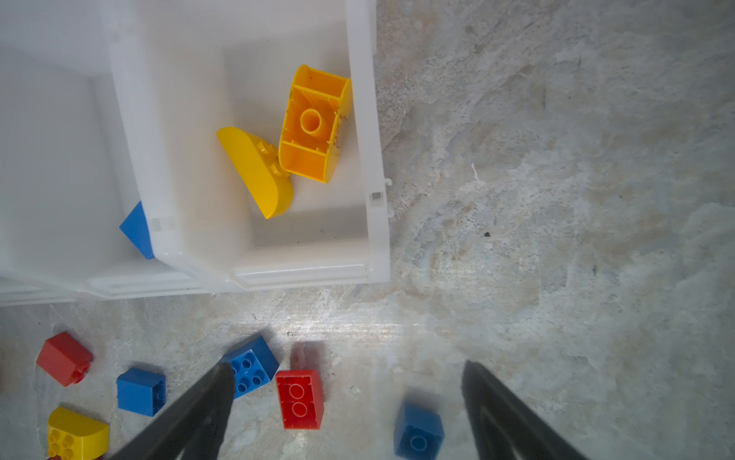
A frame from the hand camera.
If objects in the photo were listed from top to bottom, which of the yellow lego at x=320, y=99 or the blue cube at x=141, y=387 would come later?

the blue cube

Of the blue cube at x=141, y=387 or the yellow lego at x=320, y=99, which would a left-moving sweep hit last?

the blue cube

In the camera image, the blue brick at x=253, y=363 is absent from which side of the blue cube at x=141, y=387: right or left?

left

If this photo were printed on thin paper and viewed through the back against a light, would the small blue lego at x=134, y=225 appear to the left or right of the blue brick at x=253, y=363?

right

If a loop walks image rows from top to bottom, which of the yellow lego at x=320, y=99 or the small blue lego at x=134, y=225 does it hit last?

the small blue lego

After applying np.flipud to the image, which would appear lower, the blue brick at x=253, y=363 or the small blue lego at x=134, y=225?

the small blue lego

